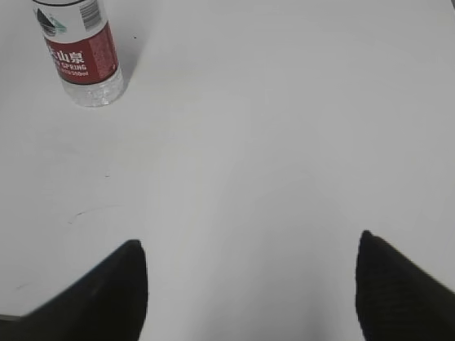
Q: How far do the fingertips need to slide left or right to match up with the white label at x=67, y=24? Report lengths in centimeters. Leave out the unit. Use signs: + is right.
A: -15.4
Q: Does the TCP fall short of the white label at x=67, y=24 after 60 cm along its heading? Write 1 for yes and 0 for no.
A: 0
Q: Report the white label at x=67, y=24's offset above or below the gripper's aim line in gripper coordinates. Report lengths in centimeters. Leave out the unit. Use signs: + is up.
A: 5.3
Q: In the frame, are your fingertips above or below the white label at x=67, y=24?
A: below
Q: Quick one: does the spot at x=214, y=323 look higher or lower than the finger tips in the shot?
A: lower
